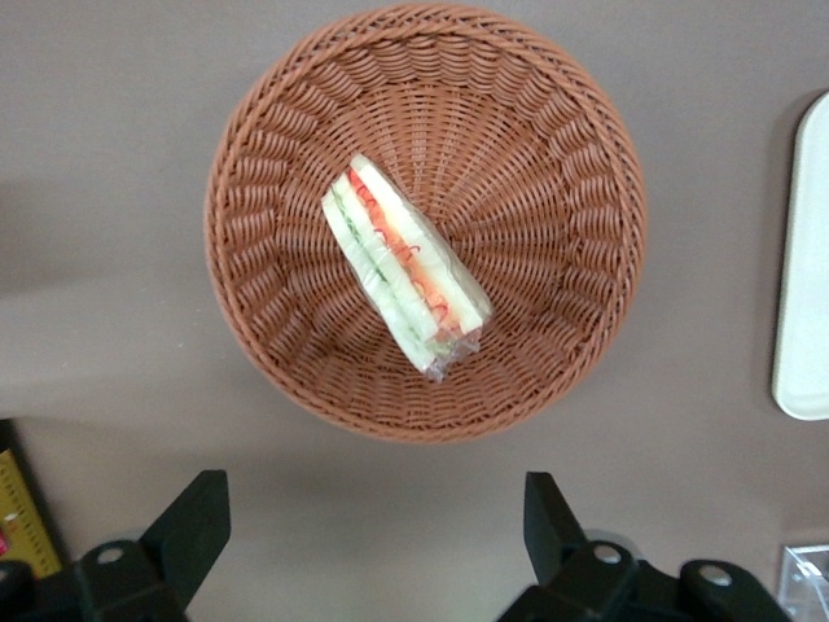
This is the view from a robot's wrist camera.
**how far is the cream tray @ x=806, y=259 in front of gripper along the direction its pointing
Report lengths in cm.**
23.6 centimetres

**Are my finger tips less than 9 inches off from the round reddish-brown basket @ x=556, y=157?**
No

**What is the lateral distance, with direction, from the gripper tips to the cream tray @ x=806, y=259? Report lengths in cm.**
Right: 31.5 centimetres

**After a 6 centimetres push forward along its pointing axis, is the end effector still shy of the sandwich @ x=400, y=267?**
Yes

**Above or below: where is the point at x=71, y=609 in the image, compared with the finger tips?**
Below

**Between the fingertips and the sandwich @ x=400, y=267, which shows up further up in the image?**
The sandwich @ x=400, y=267

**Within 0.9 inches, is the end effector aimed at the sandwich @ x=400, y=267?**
No

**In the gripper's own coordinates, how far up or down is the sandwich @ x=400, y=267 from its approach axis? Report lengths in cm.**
Up: 5.9 centimetres

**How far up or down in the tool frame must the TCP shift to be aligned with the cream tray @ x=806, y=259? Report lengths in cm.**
Up: 5.9 centimetres

